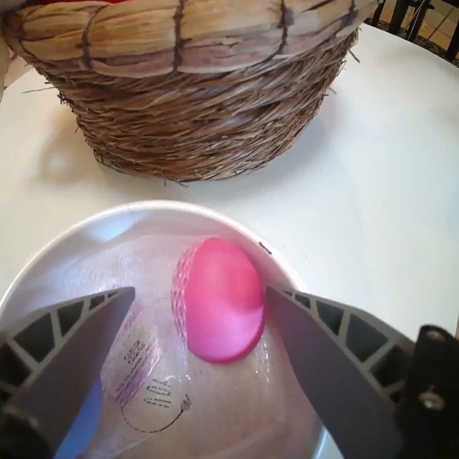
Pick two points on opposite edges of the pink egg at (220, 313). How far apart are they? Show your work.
True size ≈ 5.5 cm
Endpoints: (207, 238), (230, 362)
Size in the image = √((230 - 207)² + (362 - 238)²) = 126 px
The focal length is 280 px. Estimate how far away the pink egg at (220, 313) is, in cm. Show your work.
Distance = focal length · true size / size in the image = 280 · 5.5 / 126 = 12.2 cm
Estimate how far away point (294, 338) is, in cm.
9.6
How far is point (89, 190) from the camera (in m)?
0.204
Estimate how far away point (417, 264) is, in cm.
16.3
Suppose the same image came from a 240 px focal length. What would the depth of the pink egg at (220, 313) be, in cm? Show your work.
Distance = focal length · true size / size in the image = 240 · 5.5 / 126 = 10.5 cm
